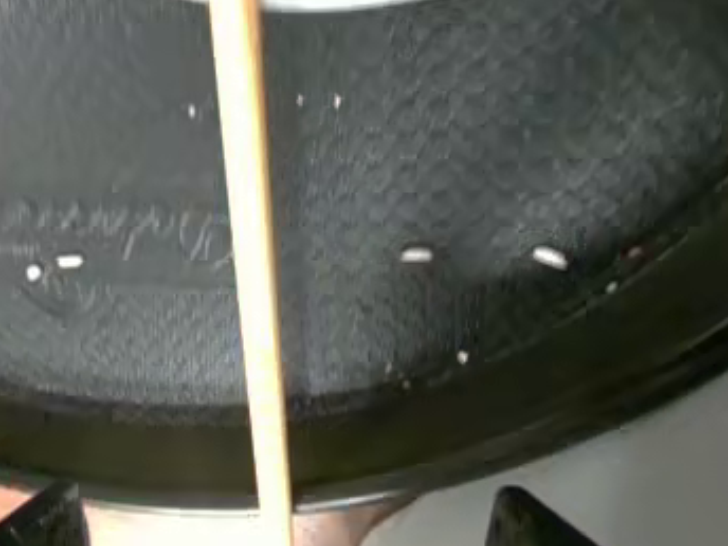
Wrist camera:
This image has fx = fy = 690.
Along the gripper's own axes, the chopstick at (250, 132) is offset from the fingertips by 0.00m to the left, 0.04m up and 0.05m forward.
